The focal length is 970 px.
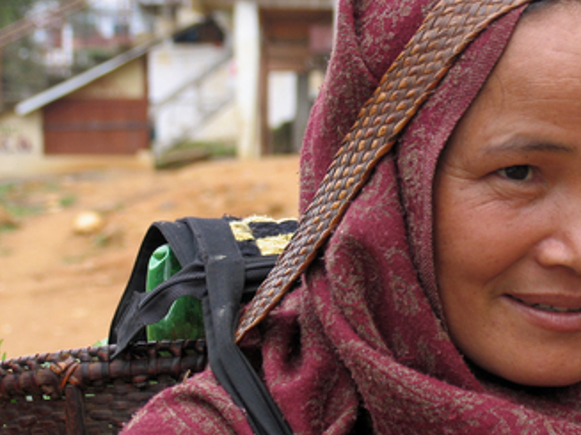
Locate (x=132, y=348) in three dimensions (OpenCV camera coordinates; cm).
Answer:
(-24, 20, 148)

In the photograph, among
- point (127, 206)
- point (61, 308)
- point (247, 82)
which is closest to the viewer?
point (61, 308)

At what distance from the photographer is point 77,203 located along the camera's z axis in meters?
13.9

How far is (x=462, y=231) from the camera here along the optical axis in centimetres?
126

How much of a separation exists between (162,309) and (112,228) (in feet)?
34.0

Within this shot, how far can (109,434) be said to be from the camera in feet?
4.81

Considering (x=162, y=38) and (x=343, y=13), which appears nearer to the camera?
(x=343, y=13)

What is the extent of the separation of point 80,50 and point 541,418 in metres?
20.6

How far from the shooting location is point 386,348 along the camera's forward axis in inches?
49.3

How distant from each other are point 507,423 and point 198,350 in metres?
0.51

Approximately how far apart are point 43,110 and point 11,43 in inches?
76.7

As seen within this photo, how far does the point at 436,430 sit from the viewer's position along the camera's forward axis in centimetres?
120

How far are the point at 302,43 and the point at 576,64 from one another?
15.4 meters

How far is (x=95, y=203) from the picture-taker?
45.1 feet

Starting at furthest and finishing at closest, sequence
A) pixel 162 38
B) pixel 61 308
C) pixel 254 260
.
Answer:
1. pixel 162 38
2. pixel 61 308
3. pixel 254 260

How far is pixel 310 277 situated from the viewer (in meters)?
1.33

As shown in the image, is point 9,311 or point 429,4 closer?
point 429,4

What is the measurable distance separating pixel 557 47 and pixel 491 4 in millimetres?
99

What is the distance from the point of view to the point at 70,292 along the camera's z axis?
9620 mm

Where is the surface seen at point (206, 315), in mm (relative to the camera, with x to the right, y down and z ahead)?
(-121, 142, 1422)

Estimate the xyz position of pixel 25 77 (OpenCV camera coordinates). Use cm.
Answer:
(-541, -286, 2072)

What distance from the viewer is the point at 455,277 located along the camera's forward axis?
1.28 m

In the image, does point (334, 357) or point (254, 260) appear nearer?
point (334, 357)
